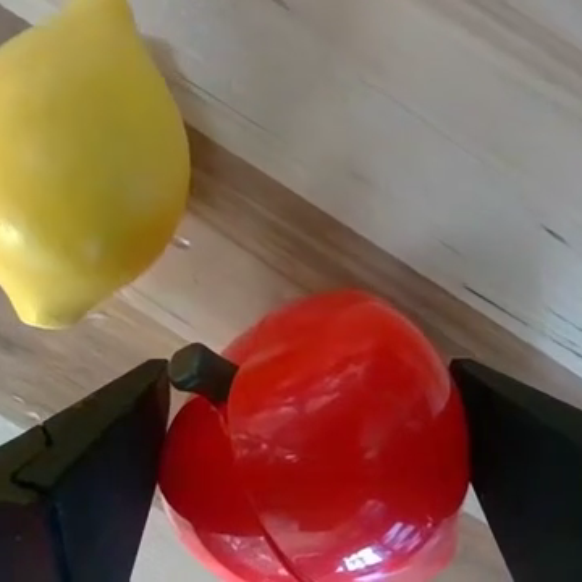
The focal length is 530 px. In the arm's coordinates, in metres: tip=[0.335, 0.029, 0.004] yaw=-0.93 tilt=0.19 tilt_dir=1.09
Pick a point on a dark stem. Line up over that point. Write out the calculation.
Dark stem: pixel (204, 374)
Spot straight below the gripper: (320, 387)
Gap right in the picture ≈ -0.019 m
Gap up in the picture ≈ 0.010 m
Picture right, in the arm's axes = (cos(yaw), sin(yaw)) = (cos(-0.93), sin(-0.93)) = (0.598, -0.802)
Picture up, in the arm's axes = (-sin(yaw), cos(yaw)) = (0.802, 0.598)
Move = gap right * picture right + gap up * picture up = -0.019 * (0.598, -0.802) + 0.010 * (0.802, 0.598) = (-0.003, 0.021) m
Goal = tip + move = (0.335, 0.029) + (-0.003, 0.021) = (0.332, 0.050) m
Distance to move = sqrt((-0.003)^2 + 0.021^2) = 0.021 m
Lined up already (within 0.02 m)? 0.021 >= 0.02, so no
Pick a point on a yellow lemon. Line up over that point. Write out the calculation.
Yellow lemon: pixel (67, 162)
Spot straight below the gripper: (320, 387)
Gap right in the picture ≈ -0.040 m
Gap up in the picture ≈ 0.045 m
Picture right, in the arm's axes = (cos(yaw), sin(yaw)) = (cos(-0.93), sin(-0.93)) = (0.598, -0.802)
Picture up, in the arm's axes = (-sin(yaw), cos(yaw)) = (0.802, 0.598)
Move = gap right * picture right + gap up * picture up = -0.040 * (0.598, -0.802) + 0.045 * (0.802, 0.598) = (0.012, 0.059) m
Goal = tip + move = (0.335, 0.029) + (0.012, 0.059) = (0.347, 0.088) m
Distance to move = sqrt(0.012^2 + 0.059^2) = 0.060 m
Lined up already (within 0.02 m)? 0.060 >= 0.02, so no
